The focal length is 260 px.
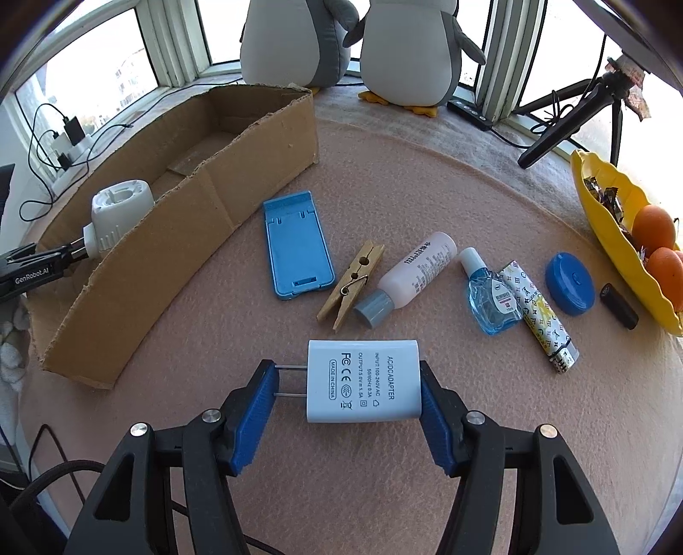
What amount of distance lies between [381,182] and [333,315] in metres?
0.118

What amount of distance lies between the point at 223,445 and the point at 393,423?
0.085 m

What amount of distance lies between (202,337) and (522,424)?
0.196m

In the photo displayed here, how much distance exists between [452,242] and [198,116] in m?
0.291

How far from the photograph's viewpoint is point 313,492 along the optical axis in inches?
4.13

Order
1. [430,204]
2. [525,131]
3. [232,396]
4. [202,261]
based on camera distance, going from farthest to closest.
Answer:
[525,131], [430,204], [202,261], [232,396]

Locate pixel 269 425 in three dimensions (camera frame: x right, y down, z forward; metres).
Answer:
(-0.038, 0.066, 0.121)

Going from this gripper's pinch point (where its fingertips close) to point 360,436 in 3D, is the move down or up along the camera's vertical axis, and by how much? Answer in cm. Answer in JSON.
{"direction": "down", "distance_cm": 3.2}

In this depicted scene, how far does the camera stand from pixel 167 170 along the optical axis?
8.56 inches

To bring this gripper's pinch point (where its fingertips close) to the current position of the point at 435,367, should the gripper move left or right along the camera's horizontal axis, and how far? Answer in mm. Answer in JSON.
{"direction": "right", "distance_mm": 49}

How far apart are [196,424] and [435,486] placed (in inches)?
4.55

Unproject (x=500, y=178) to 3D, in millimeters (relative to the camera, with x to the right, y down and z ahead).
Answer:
(154, -115, 204)

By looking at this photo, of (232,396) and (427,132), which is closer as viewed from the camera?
(232,396)

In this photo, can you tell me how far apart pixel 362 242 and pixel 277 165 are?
0.082 meters

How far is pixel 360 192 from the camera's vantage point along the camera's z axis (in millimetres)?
188

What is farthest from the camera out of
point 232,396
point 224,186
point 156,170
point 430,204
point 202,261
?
point 156,170

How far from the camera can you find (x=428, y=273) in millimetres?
138

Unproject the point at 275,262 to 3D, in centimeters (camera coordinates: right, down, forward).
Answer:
(-4.1, -2.1, 15.7)

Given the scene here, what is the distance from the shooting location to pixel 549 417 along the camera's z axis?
0.112 meters

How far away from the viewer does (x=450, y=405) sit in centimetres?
8.1

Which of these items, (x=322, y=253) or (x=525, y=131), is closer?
(x=322, y=253)

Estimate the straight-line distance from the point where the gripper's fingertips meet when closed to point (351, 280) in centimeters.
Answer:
4.8

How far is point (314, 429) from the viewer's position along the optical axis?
0.120 m

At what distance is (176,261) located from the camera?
13.5cm

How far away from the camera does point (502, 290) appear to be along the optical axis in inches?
5.19

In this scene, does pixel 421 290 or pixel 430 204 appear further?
pixel 430 204

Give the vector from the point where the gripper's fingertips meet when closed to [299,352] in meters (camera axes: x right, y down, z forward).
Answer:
(-0.024, -0.007, 0.008)
